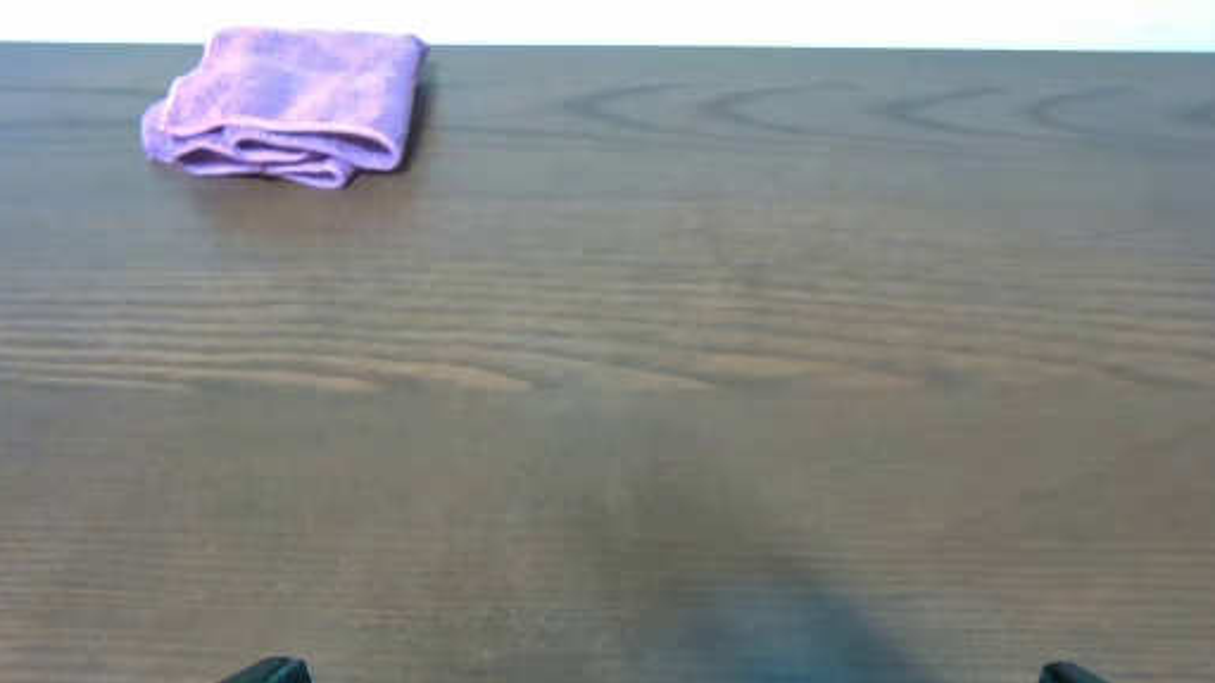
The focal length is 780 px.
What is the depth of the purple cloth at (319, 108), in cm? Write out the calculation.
Real size ≈ 12.6 cm
Edges: (166, 99), (408, 114)
Apparent size = √((408 - 166)² + (114 - 99)²) = 242 px
Distance from the camera = focal length · real size / apparent size = 780 · 12.6 / 242 = 40.6 cm
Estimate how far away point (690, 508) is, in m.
0.27
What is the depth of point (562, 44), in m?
0.55
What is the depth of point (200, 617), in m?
0.24
